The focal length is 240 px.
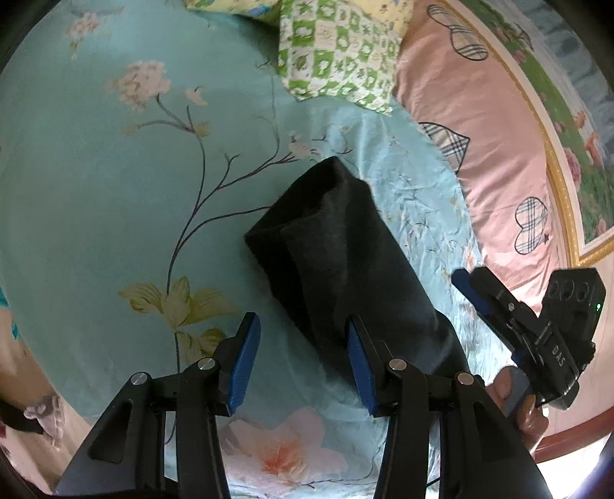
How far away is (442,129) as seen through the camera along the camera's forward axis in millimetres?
484

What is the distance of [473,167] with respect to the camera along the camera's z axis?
49.2 cm

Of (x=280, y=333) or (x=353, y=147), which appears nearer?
(x=280, y=333)

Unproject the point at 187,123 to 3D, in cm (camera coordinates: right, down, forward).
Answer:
(-8.9, -10.5, 14.7)

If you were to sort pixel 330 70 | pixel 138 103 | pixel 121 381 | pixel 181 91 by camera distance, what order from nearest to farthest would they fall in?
pixel 121 381, pixel 138 103, pixel 181 91, pixel 330 70

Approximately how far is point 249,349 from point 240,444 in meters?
0.080

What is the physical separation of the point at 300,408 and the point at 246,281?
90 mm

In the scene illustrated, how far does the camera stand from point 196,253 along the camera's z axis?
0.128 m

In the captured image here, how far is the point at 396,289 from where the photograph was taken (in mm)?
193

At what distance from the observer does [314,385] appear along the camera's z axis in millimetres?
144

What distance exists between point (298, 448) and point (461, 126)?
71.6 cm

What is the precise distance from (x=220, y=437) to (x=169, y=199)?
149mm

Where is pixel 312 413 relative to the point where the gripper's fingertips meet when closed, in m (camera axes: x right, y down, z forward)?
(0.007, 0.069, 0.004)

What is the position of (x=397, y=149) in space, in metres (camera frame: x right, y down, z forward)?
(0.201, -0.231, 0.434)

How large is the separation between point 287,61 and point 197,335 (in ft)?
1.143

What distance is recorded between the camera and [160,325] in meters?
0.105

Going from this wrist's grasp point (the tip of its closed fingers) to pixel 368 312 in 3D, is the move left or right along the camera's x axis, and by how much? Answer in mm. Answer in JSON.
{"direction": "right", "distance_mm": 51}

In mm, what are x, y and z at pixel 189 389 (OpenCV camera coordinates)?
(-36, 42, 62)

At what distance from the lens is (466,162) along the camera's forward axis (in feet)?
1.634

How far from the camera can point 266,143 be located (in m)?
0.197

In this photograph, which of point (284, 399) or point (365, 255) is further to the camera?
point (365, 255)

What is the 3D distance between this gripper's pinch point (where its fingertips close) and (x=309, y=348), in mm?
34

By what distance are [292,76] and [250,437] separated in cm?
39.8

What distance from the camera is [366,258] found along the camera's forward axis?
0.574 ft

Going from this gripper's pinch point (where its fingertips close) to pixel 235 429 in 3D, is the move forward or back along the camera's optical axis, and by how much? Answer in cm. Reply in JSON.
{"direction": "back", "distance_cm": 2.0}

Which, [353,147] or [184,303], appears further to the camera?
[353,147]

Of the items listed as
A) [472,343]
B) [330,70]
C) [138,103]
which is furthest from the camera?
[472,343]
